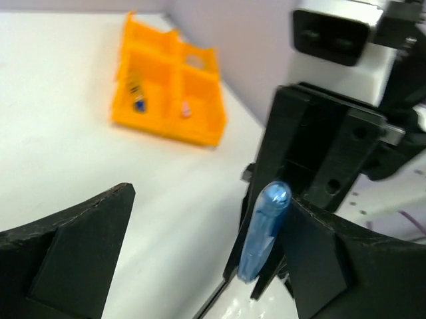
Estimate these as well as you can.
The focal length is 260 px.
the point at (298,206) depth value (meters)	0.110
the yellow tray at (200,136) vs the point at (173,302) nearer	point at (173,302)
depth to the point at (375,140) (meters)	0.140
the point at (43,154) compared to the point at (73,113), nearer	point at (43,154)
